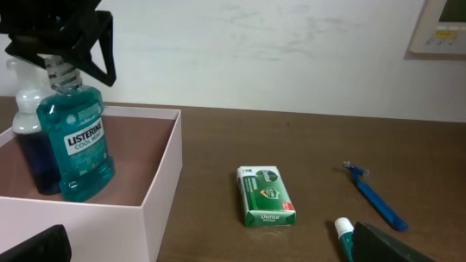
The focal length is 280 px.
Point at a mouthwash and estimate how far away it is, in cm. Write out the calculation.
Position in the image: (71, 109)
Edge pixels: (49, 134), (100, 119)
Size in the image = √((100 - 49)² + (134 - 119)²) = 53 px
Real size ≈ 5.7 cm
Distance from the camera = focal length · real size / size in the image = 280 · 5.7 / 53 = 30.1 cm
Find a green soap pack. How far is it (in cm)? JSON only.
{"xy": [270, 211], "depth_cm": 31.1}
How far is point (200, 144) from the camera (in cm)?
48.8
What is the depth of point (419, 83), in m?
0.562
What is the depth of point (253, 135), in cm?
52.1
